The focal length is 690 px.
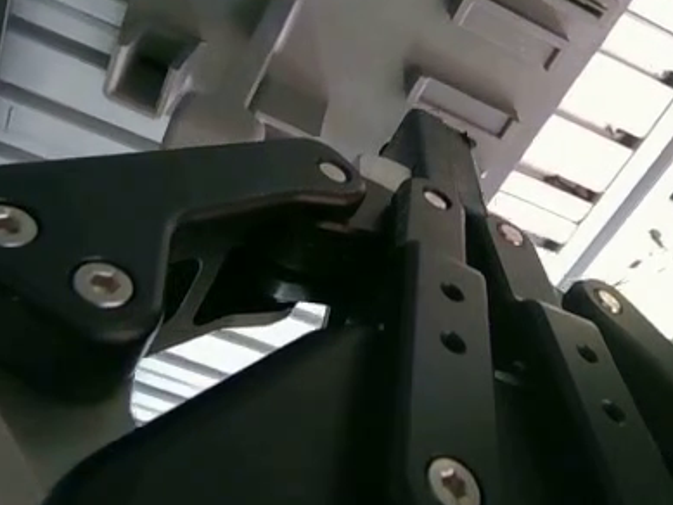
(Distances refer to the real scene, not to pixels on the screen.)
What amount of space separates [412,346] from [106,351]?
0.111 ft

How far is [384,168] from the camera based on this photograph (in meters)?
0.138

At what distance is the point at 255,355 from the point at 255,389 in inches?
16.37

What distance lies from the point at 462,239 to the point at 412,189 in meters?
0.013

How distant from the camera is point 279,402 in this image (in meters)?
0.077

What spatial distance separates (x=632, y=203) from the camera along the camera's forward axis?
0.386 metres

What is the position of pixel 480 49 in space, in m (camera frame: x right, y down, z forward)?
(0.071, -0.100, 0.328)

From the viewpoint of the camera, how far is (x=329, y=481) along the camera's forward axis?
0.071 metres

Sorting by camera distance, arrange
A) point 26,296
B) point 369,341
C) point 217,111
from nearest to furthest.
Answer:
1. point 26,296
2. point 369,341
3. point 217,111

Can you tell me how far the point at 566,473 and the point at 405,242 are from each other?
4.0cm

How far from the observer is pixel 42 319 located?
0.071 metres

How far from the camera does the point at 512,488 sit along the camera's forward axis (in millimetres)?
79

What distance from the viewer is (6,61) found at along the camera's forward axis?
1.193 ft

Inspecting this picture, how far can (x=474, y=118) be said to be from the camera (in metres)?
0.343

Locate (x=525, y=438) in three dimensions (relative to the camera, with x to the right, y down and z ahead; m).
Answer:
(0.024, 0.023, 0.088)

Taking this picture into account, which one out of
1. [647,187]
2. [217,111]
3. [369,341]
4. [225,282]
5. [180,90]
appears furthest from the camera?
[647,187]

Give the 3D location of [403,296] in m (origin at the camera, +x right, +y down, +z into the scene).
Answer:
(0.009, 0.006, 0.092)

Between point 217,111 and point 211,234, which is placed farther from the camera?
point 217,111

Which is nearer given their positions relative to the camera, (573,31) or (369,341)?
(369,341)

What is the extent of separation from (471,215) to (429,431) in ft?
0.228

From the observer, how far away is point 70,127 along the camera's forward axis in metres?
0.385
